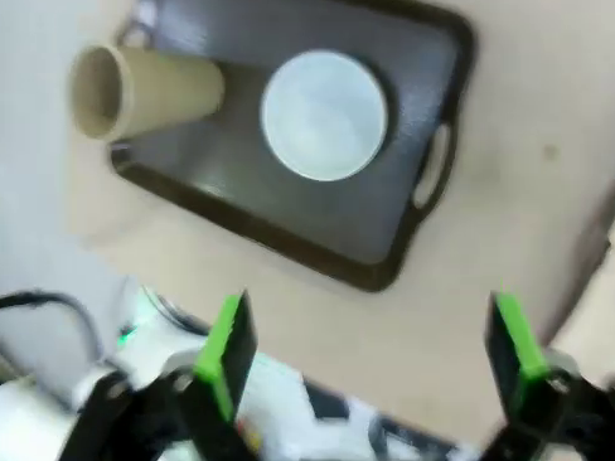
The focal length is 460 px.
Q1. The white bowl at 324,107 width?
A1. 4.7 in.

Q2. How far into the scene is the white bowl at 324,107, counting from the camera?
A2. 16.9 in.

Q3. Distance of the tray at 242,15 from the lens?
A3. 18.2 in.

